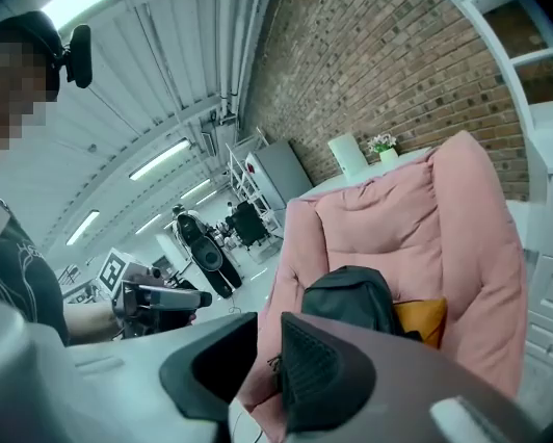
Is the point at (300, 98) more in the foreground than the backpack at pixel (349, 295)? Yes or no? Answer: no
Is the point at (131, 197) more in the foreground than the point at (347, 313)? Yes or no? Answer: no
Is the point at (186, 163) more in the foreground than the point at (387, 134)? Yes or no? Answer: no
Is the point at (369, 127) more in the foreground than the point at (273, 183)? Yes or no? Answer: yes
